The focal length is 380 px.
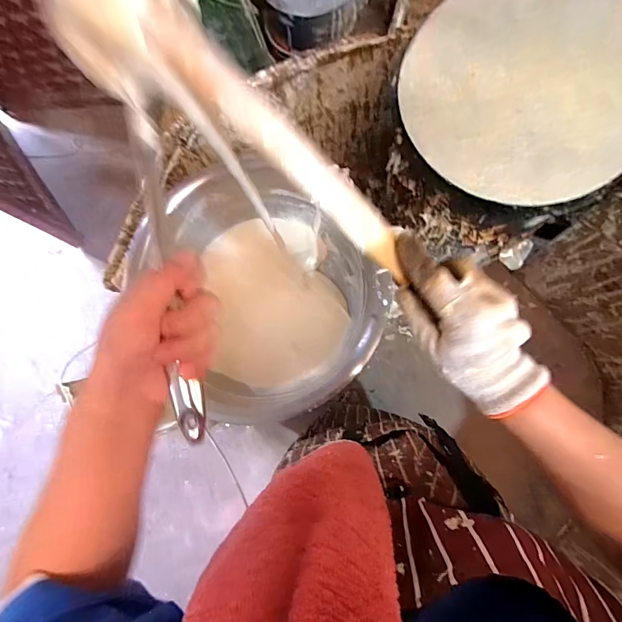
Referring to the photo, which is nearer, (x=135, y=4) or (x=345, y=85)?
(x=135, y=4)

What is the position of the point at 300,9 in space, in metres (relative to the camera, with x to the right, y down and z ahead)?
(-0.033, -0.859, 1.151)

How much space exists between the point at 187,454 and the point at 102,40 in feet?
4.781

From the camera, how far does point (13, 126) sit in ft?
6.073

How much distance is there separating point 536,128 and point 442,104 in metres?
0.151

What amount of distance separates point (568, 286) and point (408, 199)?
71.0 cm

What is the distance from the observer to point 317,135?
112.7cm

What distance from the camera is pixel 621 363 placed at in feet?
3.940

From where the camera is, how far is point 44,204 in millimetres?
1625

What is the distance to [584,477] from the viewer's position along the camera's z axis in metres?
0.294

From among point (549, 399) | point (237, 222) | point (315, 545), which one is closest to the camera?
point (315, 545)

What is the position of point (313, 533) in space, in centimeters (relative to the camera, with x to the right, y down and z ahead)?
(0.1, 13.6, 22.2)

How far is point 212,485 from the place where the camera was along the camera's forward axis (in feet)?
4.660

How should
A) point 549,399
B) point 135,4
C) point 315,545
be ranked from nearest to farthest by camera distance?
point 315,545, point 135,4, point 549,399

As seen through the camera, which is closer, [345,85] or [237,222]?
[237,222]

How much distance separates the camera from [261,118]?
27.7 centimetres

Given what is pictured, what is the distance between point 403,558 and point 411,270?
8.43 inches

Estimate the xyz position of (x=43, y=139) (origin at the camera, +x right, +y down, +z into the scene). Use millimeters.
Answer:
(-1251, -792, 1808)

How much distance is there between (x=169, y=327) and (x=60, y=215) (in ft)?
6.088

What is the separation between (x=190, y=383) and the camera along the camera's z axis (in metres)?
0.266

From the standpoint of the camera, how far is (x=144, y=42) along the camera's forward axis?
249 millimetres

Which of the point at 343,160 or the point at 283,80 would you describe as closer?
the point at 283,80

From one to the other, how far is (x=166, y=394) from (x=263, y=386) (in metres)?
0.565
